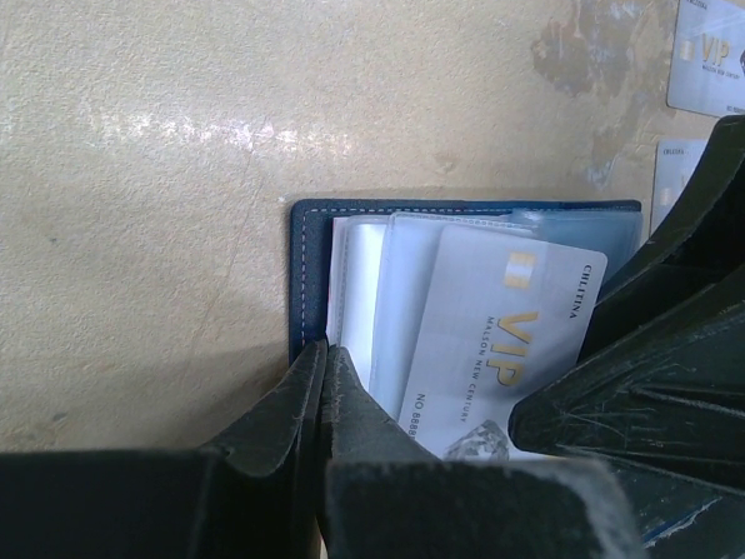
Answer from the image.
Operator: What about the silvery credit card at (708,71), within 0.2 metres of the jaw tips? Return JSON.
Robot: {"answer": false}
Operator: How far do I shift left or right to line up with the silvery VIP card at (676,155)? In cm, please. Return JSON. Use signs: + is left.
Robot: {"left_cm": -16.9}
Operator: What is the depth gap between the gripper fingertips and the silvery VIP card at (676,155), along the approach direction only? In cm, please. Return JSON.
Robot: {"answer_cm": 12.1}
